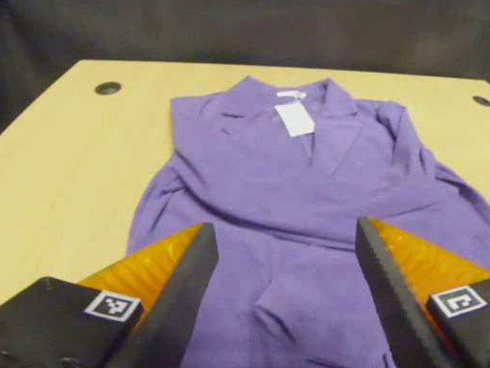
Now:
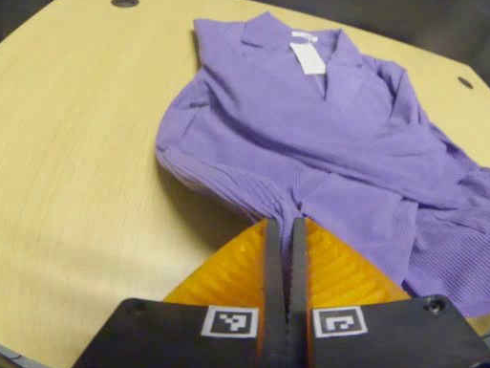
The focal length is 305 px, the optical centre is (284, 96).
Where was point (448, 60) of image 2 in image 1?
[460, 80]
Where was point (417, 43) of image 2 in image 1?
[423, 70]
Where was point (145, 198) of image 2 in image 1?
hidden
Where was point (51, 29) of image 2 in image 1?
[39, 122]
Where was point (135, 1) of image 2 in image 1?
[117, 86]
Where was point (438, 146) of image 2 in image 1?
[448, 192]
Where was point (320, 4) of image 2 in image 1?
[309, 53]
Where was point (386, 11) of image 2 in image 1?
[380, 45]
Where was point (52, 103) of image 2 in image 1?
[39, 199]
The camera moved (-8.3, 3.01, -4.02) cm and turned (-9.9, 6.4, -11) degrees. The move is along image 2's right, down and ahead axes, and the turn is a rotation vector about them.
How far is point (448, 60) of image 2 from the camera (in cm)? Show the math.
In image 1: (460, 80)
Lens distortion: too large to triangulate
Estimated depth ≈ 89.8 cm
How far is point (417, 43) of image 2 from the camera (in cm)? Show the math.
In image 1: (423, 70)
Lens distortion: too large to triangulate
Estimated depth ≈ 88.3 cm
